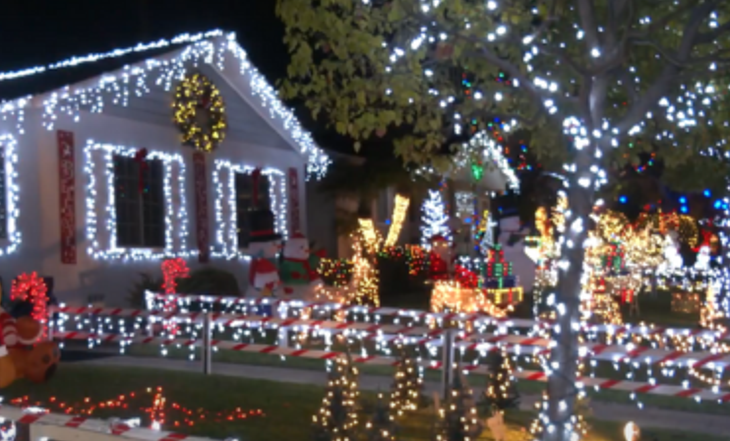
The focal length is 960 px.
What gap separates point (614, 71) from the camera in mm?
7400

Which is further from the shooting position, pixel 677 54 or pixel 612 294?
pixel 612 294

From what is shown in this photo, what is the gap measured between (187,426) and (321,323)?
231cm

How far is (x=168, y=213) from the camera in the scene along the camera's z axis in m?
18.2

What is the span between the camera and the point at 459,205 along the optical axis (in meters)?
28.0

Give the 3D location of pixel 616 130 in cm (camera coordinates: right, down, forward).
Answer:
(180, -64, 706)

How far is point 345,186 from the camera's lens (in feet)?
83.3

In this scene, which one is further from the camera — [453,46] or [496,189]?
[496,189]

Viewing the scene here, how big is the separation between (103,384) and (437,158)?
4.75 meters

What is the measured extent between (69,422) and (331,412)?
8.09ft

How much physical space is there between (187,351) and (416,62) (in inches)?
305

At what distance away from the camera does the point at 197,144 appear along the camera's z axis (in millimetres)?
18795

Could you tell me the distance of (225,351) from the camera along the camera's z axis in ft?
46.2

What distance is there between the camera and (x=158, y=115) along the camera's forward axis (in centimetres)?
1814

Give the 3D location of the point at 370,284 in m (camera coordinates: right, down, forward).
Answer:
(0.11, 1.28, 19.22)

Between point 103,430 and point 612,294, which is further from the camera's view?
point 612,294

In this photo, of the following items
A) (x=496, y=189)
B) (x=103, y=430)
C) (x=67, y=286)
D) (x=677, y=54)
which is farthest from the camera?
(x=496, y=189)

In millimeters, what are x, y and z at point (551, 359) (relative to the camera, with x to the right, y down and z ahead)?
(1328, 990, 6940)

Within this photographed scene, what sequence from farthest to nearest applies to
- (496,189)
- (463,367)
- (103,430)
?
(496,189)
(463,367)
(103,430)

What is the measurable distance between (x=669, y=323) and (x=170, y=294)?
8830 mm

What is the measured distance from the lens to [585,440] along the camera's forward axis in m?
8.88

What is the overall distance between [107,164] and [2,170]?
6.01 ft

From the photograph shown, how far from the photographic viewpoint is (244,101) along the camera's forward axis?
20268mm
